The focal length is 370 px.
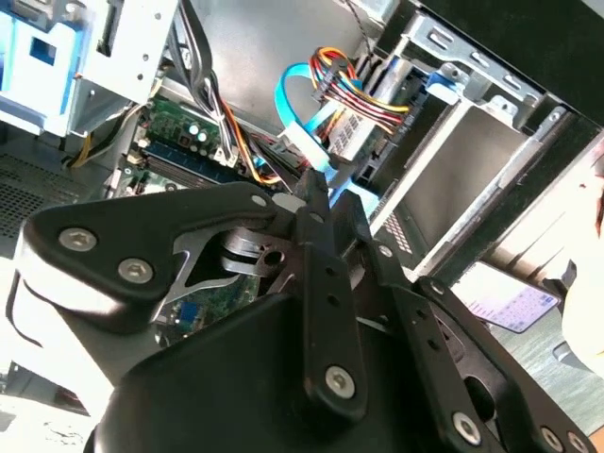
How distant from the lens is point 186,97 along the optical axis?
337mm

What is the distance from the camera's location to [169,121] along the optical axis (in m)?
0.343

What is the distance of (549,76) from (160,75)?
0.865 feet

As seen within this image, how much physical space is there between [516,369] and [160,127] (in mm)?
337

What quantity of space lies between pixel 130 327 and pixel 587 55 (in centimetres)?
22.2

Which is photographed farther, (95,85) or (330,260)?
(95,85)

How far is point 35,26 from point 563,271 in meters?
0.576

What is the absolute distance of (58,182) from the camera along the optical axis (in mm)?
325

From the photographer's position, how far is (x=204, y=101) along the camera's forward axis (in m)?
0.279

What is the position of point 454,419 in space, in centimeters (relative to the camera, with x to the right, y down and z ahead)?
(2.8, 3.5, 6.6)

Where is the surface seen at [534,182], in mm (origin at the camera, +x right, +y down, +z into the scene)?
(132, -24, 210)

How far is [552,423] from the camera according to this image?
0.269 feet

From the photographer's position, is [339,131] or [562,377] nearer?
[339,131]

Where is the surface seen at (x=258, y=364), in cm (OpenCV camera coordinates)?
(-0.8, 2.6, 6.8)

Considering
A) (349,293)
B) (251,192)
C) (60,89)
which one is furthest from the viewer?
(60,89)

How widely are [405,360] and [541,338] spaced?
2.160 metres

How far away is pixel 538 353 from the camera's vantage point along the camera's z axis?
188.3cm

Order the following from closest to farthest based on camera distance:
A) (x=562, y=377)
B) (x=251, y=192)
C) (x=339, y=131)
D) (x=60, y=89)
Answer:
1. (x=251, y=192)
2. (x=60, y=89)
3. (x=339, y=131)
4. (x=562, y=377)

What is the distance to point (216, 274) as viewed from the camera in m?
0.107

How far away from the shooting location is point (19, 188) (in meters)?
0.299

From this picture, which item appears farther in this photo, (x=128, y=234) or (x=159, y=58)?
(x=159, y=58)

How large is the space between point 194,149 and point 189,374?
312mm

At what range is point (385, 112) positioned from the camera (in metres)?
0.201
